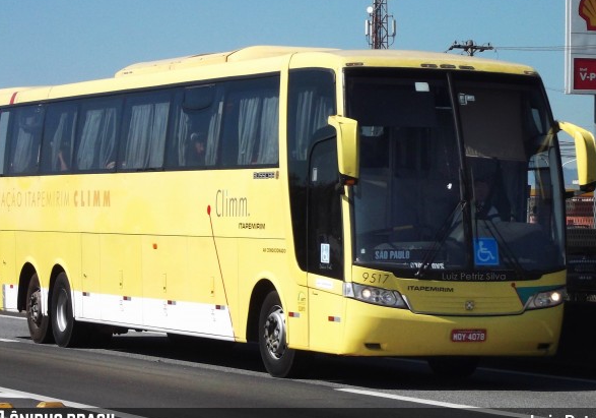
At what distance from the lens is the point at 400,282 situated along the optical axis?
49.5 ft

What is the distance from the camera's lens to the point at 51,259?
22.7m

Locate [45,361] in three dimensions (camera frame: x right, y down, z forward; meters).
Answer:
(-3.22, 1.94, 18.71)

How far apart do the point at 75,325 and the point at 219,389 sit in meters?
7.42

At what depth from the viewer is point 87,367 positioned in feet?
58.4

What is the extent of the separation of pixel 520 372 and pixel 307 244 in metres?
3.53

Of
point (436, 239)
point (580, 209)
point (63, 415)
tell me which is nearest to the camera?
point (63, 415)

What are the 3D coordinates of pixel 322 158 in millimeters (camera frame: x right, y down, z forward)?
(261, -545, 15800)

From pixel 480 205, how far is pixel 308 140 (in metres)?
2.05

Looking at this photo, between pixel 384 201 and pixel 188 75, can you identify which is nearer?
pixel 384 201

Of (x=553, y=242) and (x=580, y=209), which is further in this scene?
(x=580, y=209)

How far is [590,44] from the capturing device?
38.1 meters

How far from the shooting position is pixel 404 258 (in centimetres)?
1518

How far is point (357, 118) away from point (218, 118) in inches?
126

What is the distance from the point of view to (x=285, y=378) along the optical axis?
54.1 feet

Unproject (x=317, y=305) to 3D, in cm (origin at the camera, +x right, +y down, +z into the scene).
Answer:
(21, 103, 1573)

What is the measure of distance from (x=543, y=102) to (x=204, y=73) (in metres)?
4.65

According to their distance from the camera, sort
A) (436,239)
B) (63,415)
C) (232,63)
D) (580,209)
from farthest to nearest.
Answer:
(580,209)
(232,63)
(436,239)
(63,415)

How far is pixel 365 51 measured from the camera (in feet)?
53.1

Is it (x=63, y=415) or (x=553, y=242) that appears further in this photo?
(x=553, y=242)

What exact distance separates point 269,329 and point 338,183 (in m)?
2.25

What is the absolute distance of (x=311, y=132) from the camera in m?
16.1

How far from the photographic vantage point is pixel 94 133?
70.1ft
